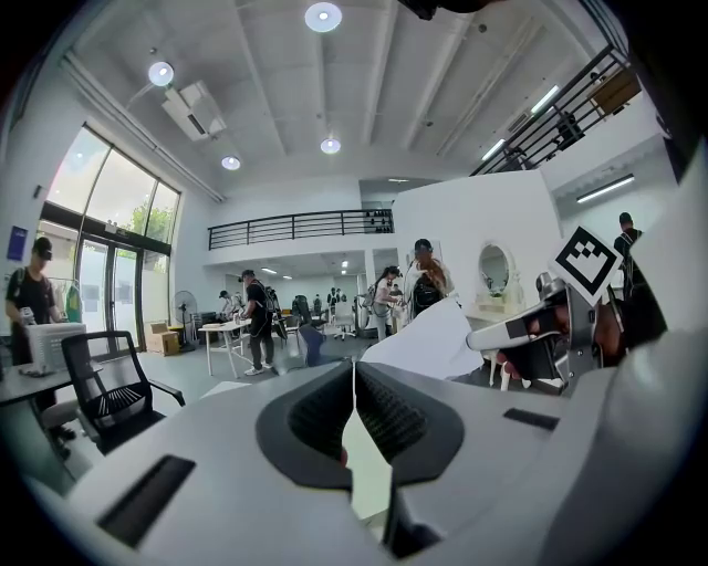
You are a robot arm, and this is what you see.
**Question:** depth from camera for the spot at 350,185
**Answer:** 5.46 m

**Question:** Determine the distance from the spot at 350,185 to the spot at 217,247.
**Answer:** 5.26 m

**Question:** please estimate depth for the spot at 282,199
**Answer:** 5.26 m

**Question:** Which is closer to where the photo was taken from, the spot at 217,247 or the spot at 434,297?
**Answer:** the spot at 434,297

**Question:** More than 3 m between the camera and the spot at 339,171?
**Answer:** yes

